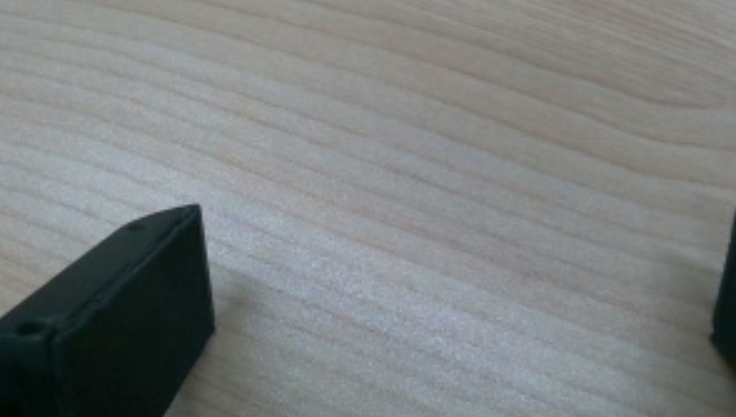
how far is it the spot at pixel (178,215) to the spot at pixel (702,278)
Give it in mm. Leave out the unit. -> 93
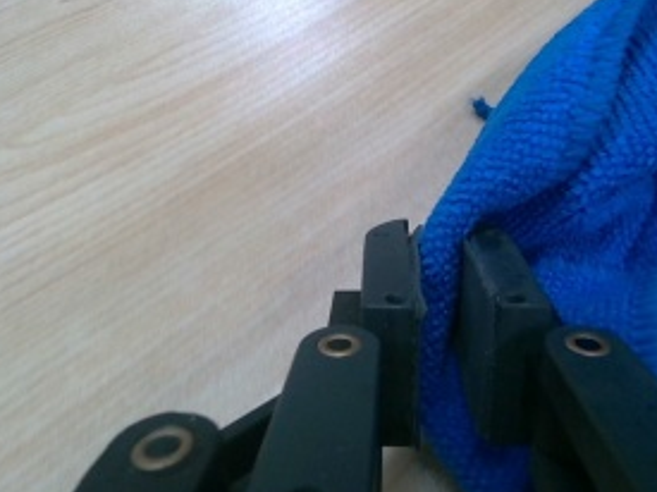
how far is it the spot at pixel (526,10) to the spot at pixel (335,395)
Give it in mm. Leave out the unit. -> 148
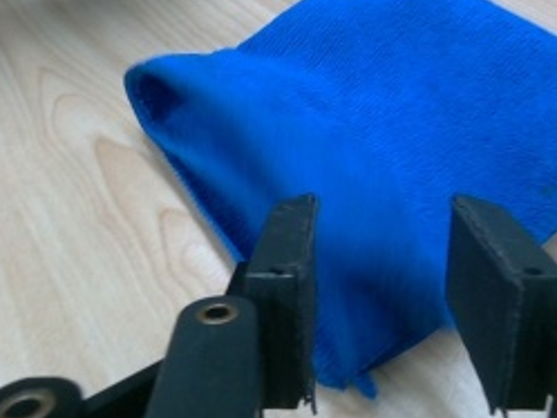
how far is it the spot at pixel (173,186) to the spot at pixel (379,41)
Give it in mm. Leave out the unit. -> 99
